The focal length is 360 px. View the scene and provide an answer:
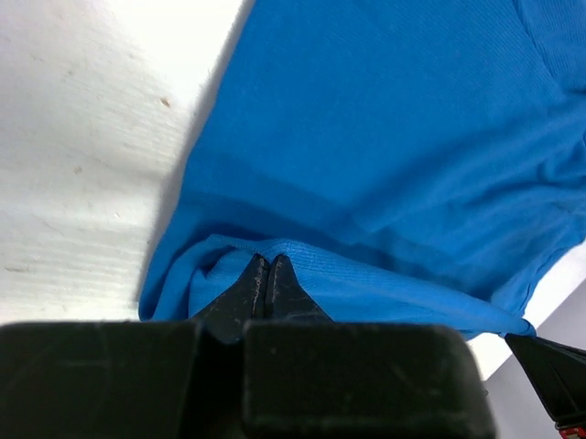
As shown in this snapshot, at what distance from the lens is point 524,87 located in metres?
0.23

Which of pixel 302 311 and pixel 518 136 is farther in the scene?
pixel 518 136

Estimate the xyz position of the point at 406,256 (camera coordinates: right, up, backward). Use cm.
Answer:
(9.5, -2.7, -28.6)

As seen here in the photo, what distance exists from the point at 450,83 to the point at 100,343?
0.723 ft

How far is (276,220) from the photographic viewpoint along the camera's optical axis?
0.662ft

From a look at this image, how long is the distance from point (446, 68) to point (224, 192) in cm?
13.7

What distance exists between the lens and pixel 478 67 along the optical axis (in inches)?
8.00

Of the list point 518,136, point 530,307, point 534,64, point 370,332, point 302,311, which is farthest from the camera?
point 530,307

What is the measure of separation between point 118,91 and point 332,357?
0.13 metres

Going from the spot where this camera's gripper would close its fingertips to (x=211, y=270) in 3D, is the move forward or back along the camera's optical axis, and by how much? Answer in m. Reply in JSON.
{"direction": "forward", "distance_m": 0.041}

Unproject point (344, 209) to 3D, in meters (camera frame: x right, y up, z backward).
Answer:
(0.036, 0.008, -0.222)

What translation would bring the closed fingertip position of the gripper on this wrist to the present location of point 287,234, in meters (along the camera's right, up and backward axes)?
(0.006, 0.010, -0.063)

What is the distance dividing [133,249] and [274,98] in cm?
9.6

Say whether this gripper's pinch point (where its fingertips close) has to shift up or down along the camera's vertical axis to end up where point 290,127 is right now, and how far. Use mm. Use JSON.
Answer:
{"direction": "up", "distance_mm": 62}

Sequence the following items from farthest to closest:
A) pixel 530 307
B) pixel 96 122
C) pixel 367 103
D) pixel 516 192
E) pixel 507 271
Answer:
pixel 530 307 > pixel 507 271 > pixel 516 192 > pixel 367 103 > pixel 96 122

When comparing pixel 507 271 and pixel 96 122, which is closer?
pixel 96 122

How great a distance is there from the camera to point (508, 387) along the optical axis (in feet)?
2.37

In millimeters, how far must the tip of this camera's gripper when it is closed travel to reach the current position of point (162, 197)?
59

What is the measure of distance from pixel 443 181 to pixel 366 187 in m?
0.06

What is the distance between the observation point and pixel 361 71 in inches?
6.72

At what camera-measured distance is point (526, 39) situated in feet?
0.68

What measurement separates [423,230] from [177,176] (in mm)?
193

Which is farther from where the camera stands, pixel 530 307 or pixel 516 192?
pixel 530 307

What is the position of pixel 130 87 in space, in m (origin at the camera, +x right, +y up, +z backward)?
(-0.057, 0.050, -0.131)

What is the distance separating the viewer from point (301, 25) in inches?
5.69

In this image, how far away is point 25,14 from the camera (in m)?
0.11

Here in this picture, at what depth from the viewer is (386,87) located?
0.18 metres
